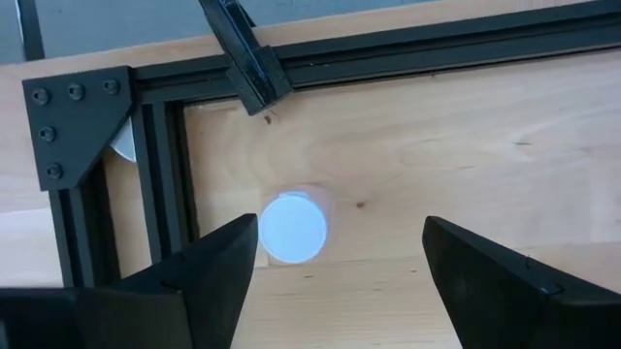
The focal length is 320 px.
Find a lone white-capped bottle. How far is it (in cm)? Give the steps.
Pixel: (294, 228)
Edges: (291, 191), (295, 264)
Size in the image = √((295 − 291)² + (264 − 191)²) = 73 px
Physical size ≈ 2.7 cm
Depth = focal length × physical size ÷ size in the image = 320 × 2.7 ÷ 73 = 11.8 cm
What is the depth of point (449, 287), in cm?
8.8
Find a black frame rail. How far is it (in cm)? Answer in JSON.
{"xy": [155, 184], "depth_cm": 16.9}
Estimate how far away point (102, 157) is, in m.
0.188
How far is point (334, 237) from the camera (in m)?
0.178
